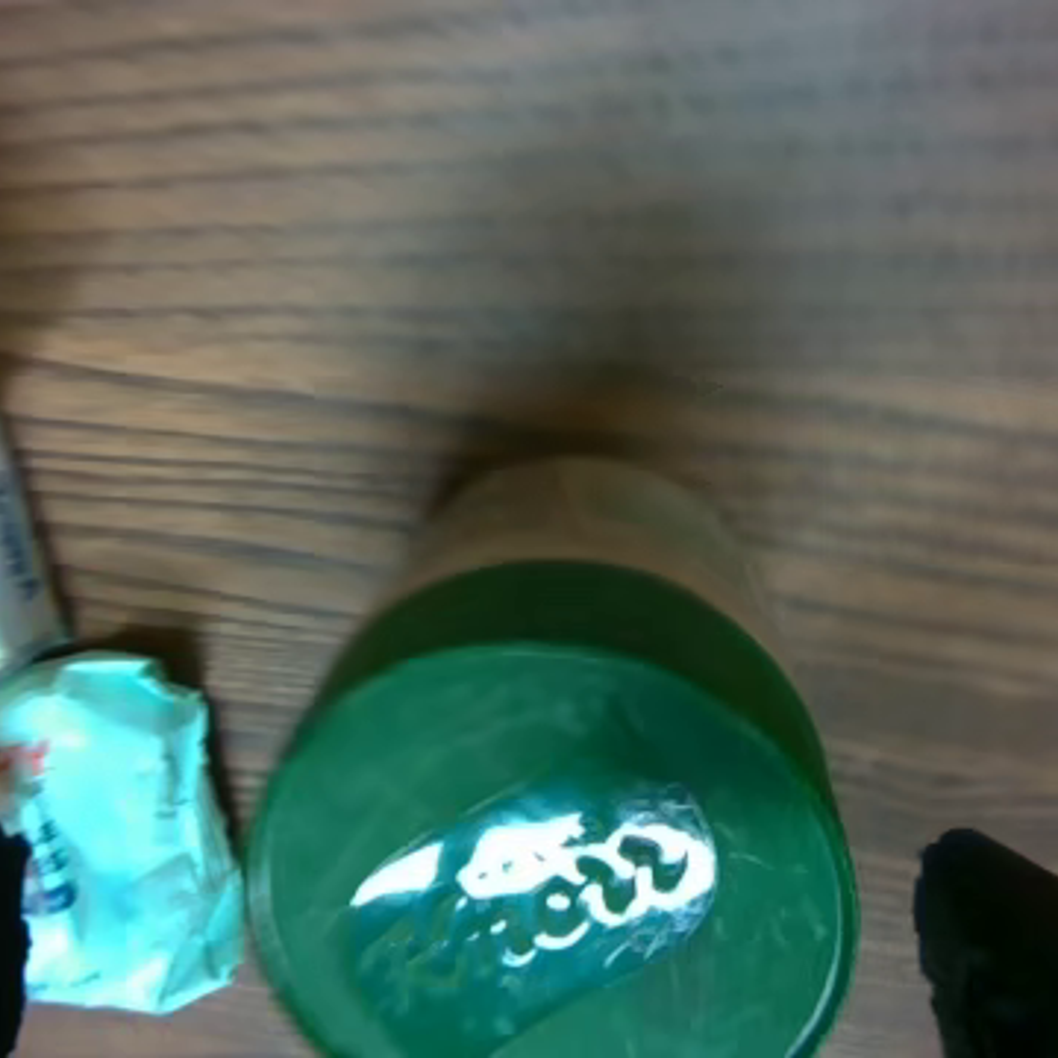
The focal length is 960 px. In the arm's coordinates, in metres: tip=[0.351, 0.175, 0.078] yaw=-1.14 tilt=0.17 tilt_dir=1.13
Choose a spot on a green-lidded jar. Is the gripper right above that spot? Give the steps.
Green-lidded jar: pixel (551, 877)
Spot straight below the gripper: (492, 874)
Gap right in the picture ~ 0.005 m
Gap up in the picture ~ 0.000 m
Picture right, in the arm's axes = (cos(yaw), sin(yaw)) = (cos(-1.14), sin(-1.14)) = (0.418, -0.909)
Picture up, in the arm's axes = (-sin(yaw), cos(yaw)) = (0.909, 0.418)
Move = gap right * picture right + gap up * picture up = 0.005 * (0.418, -0.909) + 0.000 * (0.909, 0.418) = (0.002, -0.005) m
New position = tip + move = (0.351, 0.175) + (0.002, -0.005) = (0.353, 0.170) m
Distance to move = sqrt(0.002**2 + (-0.005)**2) = 0.005 m
Lined up (within 0.02 m)? 0.005 < 0.02, so yes
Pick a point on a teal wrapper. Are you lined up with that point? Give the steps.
Teal wrapper: pixel (80, 730)
Spot straight below the gripper: (492, 874)
Gap right in the picture ~ -0.084 m
Gap up in the picture ~ -0.026 m, ignoring height (the point only appears above the landing spot because of the viewpoint)
Picture right, in the arm's axes = (cos(yaw), sin(yaw)) = (cos(-1.14), sin(-1.14)) = (0.418, -0.909)
Picture up, in the arm's axes = (-sin(yaw), cos(yaw)) = (0.909, 0.418)
Move = gap right * picture right + gap up * picture up = -0.084 * (0.418, -0.909) + (-0.026) * (0.909, 0.418) = (-0.059, 0.065) m
New position = tip + move = (0.351, 0.175) + (-0.059, 0.065) = (0.292, 0.240) m
Distance to move = sqrt((-0.059)**2 + 0.065**2) = 0.088 m
Lined up (within 0.02 m)? 0.088 >= 0.02, so no
